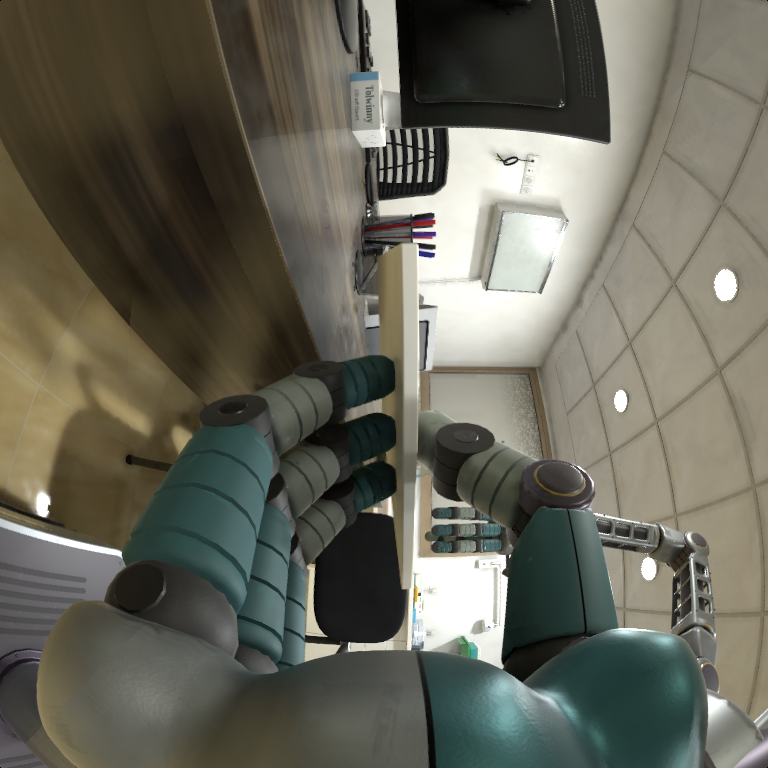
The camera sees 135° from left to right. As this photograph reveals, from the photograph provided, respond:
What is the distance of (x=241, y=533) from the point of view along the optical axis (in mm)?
69

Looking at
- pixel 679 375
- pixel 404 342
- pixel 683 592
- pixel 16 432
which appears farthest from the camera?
pixel 679 375

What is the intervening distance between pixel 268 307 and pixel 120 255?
19.2cm

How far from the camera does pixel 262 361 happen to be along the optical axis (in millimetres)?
420

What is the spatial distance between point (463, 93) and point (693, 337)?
1.793 meters

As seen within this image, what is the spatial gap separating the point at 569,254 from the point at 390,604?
8.402 ft

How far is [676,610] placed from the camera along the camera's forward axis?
0.418 m

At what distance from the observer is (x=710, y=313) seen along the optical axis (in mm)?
1054

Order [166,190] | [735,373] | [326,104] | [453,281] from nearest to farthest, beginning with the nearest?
1. [166,190]
2. [326,104]
3. [735,373]
4. [453,281]

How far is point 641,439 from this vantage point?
167.3cm

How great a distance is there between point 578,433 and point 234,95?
318.7 centimetres

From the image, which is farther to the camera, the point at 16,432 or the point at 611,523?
the point at 611,523

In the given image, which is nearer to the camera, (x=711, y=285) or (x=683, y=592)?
(x=683, y=592)

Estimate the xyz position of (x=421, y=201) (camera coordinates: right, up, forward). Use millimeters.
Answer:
(246, 1197, 1905)

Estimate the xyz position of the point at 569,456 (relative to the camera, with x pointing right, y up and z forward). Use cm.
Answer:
(177.0, -69.2, 272.2)

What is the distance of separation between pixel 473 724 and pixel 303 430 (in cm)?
12.3

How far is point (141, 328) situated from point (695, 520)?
2257 millimetres

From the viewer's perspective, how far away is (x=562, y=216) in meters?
1.773

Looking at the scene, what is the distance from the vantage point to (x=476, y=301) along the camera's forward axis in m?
2.700

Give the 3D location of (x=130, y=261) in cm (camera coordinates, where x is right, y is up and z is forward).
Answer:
(-26.8, 12.9, 25.5)

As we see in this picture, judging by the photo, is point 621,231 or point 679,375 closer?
point 679,375

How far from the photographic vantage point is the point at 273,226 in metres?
0.192

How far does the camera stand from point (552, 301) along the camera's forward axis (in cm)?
260.1
